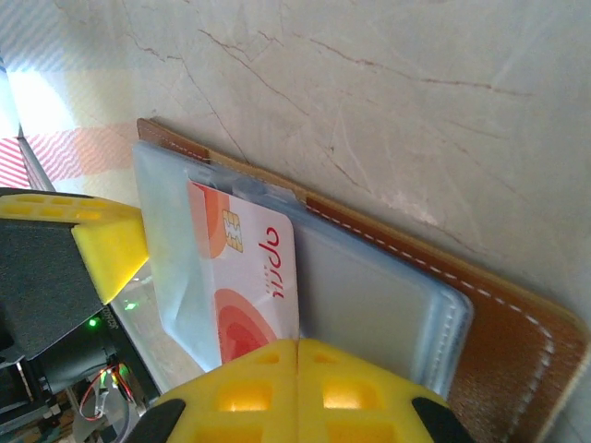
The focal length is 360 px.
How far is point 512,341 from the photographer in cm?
6.1

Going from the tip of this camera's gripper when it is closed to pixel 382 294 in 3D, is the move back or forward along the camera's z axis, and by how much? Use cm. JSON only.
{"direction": "back", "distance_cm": 1.9}

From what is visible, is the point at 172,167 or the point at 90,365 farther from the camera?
the point at 90,365

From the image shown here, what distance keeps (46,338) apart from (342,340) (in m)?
0.122

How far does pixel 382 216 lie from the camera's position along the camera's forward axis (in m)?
0.077

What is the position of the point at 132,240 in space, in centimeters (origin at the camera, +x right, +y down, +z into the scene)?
(-6.8, 0.8, 15.4)

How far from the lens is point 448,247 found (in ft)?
0.223

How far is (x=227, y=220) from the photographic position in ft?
0.336

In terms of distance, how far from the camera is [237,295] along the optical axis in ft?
0.363

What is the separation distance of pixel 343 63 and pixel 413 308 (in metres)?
0.050

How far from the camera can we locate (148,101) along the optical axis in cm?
14.6

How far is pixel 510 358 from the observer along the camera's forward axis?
6.2 centimetres

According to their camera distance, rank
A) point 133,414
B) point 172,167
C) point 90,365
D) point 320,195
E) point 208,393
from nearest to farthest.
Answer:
1. point 208,393
2. point 320,195
3. point 172,167
4. point 90,365
5. point 133,414

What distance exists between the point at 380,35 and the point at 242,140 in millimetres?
52

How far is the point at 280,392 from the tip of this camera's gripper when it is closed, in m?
0.028

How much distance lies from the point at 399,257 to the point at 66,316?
0.436ft

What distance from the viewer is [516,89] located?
0.052 metres

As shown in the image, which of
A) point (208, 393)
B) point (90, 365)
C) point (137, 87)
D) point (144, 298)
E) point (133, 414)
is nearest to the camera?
point (208, 393)

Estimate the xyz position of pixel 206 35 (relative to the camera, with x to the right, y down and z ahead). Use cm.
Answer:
(-2.4, -5.4, 10.4)

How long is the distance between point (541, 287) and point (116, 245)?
143 mm

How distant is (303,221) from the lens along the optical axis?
86 mm

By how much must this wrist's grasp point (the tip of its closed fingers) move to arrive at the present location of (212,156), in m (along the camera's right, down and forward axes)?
(-0.027, -0.056, 0.023)

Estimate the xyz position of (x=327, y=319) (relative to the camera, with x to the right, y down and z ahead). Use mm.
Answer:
(9, 24, 88)

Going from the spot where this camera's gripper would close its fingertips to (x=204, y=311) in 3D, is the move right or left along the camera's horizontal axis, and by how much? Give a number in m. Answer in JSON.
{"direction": "left", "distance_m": 0.034}

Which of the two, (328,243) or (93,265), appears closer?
(328,243)

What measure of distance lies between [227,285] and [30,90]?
32.7 cm

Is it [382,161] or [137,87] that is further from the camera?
[137,87]
